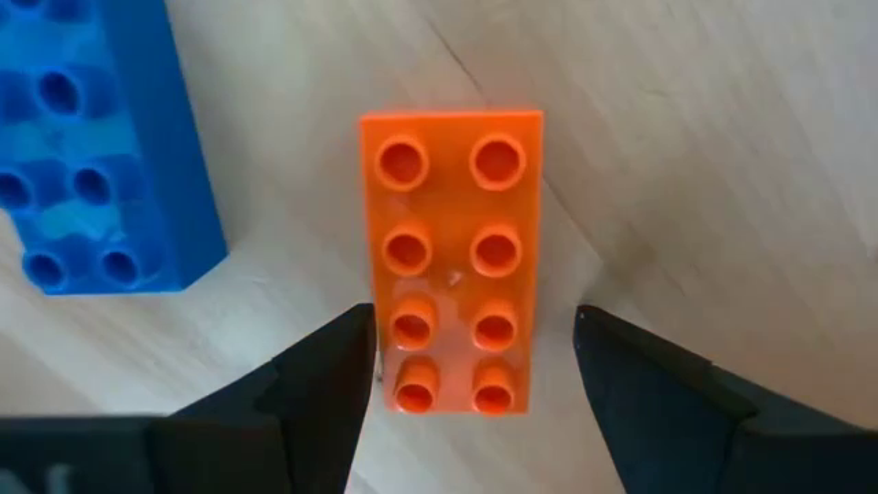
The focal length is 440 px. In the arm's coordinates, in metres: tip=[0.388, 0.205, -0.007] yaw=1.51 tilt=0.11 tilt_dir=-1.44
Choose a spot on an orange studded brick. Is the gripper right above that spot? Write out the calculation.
Orange studded brick: at (449, 261)
Where the gripper would land: (480, 319)
Error right in the picture ≈ -0.006 m
Error up in the picture ≈ 0.022 m
Picture right, in the arm's axes = (cos(yaw), sin(yaw)) = (cos(1.51), sin(1.51)) = (0.061, 0.998)
Picture up, in the arm's axes = (-sin(yaw), cos(yaw)) = (-0.998, 0.061)
Move = error right × picture right + error up × picture up = -0.006 × (0.061, 0.998) + 0.022 × (-0.998, 0.061) = (-0.022, -0.005) m
New position = tip + move = (0.388, 0.205) + (-0.022, -0.005) = (0.366, 0.200) m
Length of the move = √((-0.022)² + (-0.005)²) = 0.023 m
Lined up (within 0.02 m)? 0.023 ≥ 0.02, so no
